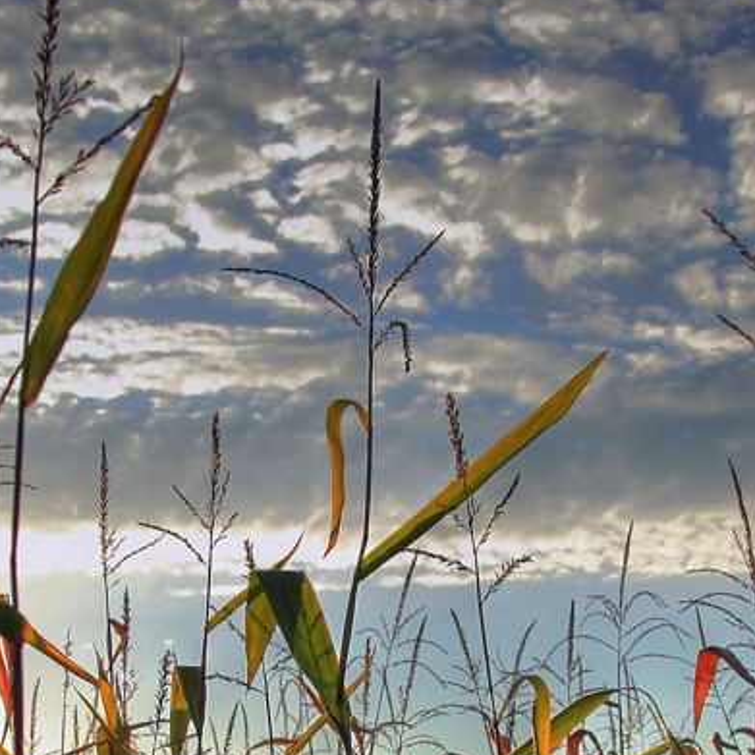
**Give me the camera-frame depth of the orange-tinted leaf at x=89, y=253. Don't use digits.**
one hundred thirty-two centimetres

